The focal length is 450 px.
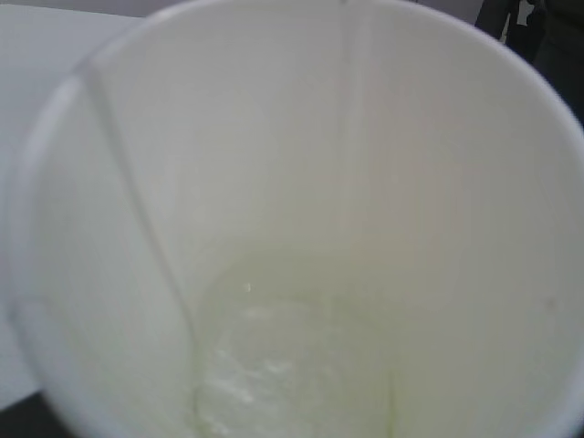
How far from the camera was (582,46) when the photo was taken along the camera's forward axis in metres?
0.314
